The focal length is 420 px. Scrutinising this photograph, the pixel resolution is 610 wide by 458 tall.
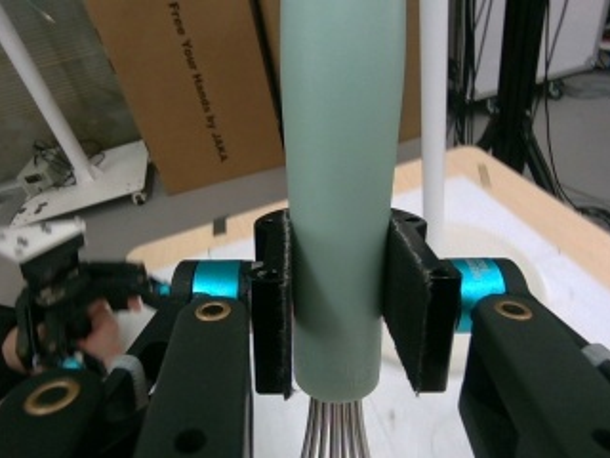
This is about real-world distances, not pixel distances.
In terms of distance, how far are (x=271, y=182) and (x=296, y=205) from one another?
192.3 cm

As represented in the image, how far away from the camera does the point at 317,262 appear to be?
93 mm

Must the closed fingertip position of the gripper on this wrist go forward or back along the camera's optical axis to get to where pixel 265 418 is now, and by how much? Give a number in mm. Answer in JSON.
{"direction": "forward", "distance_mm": 252}

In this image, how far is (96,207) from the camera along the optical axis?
215.8 centimetres

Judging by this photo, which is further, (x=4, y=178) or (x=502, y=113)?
(x=4, y=178)

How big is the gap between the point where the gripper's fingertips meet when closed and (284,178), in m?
1.91

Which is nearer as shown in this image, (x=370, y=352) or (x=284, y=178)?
(x=370, y=352)

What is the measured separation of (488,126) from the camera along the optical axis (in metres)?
1.43

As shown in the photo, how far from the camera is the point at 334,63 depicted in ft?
0.25

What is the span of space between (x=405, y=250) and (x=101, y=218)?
2224 mm

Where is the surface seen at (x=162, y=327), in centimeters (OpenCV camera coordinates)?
(-2.5, 1.7, 7.2)

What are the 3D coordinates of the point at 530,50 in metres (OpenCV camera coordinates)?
(0.658, -0.520, 1.218)

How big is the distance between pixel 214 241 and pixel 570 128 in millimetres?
1949

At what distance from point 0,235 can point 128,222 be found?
1.74m

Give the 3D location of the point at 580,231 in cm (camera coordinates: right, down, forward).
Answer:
(33.2, 0.3, 50.7)

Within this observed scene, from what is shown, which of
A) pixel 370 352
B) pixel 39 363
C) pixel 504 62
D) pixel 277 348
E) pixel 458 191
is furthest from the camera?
pixel 504 62

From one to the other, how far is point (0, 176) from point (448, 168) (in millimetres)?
2758

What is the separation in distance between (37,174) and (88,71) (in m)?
0.63

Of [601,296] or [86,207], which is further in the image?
[86,207]

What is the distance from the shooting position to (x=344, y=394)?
10.6cm

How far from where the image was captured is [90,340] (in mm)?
397

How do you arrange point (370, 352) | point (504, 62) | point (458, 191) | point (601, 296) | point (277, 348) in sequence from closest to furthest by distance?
1. point (277, 348)
2. point (370, 352)
3. point (601, 296)
4. point (458, 191)
5. point (504, 62)

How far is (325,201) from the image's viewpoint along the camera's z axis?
0.286 feet

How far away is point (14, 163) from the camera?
242.4cm

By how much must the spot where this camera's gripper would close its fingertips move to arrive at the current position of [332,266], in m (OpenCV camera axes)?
(0.000, 0.002, -0.020)

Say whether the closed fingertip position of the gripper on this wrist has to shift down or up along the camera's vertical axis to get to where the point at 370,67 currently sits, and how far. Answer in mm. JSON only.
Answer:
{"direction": "up", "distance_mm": 37}

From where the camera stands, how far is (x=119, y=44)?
64.57 inches
